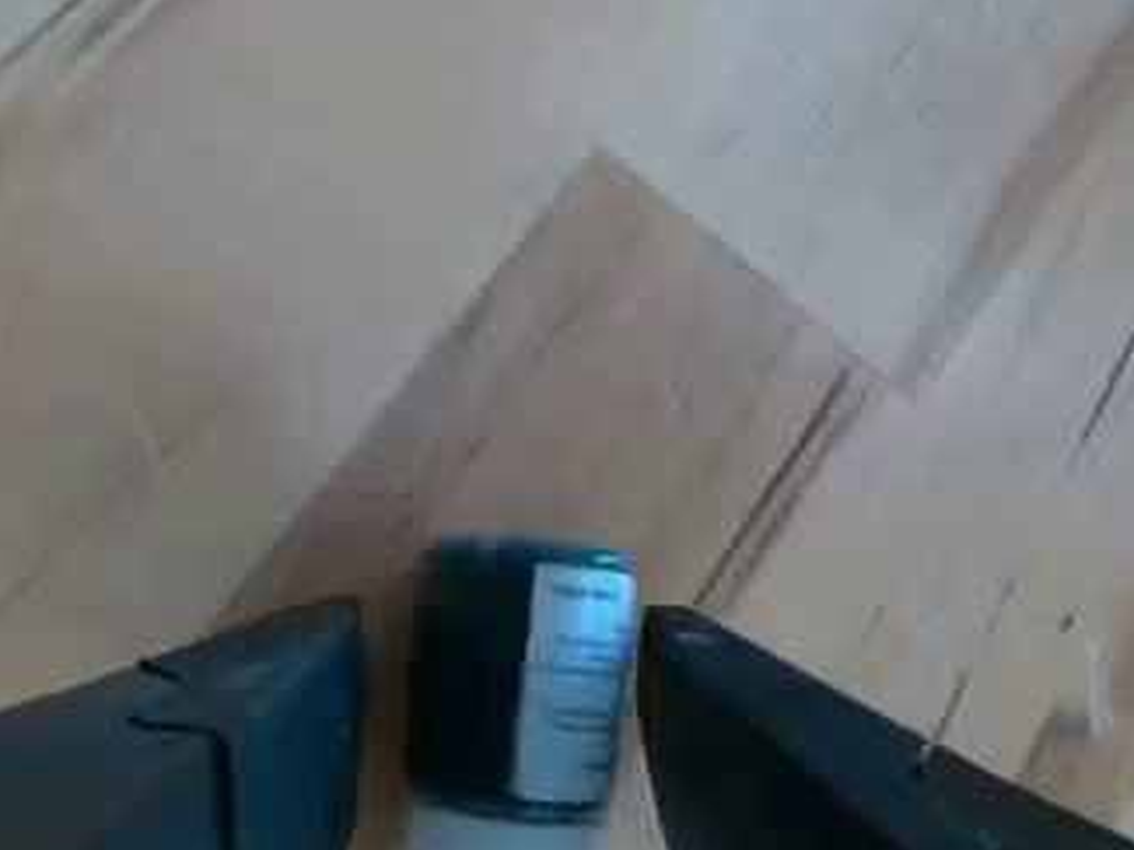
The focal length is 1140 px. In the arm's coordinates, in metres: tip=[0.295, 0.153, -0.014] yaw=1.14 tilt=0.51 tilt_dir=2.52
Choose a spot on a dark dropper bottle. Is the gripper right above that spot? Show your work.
Dark dropper bottle: pixel (516, 694)
Spot straight below the gripper: (515, 648)
Offset right in the image ~ -0.003 m
Offset up in the image ~ -0.003 m
Image right, in the arm's axes = (cos(yaw), sin(yaw)) = (cos(1.14), sin(1.14)) = (0.418, 0.909)
Image up, in the arm's axes = (-sin(yaw), cos(yaw)) = (-0.909, 0.418)
Move = offset right * image right + offset up * image up = -0.003 * (0.418, 0.909) + (-0.003) * (-0.909, 0.418) = (0.001, -0.004) m
Target = tip + move = (0.295, 0.153) + (0.001, -0.004) = (0.296, 0.149) m
Length of the move = sqrt(0.001**2 + (-0.004)**2) = 0.004 m
Lined up (within 0.02 m)? 0.004 < 0.02, so yes
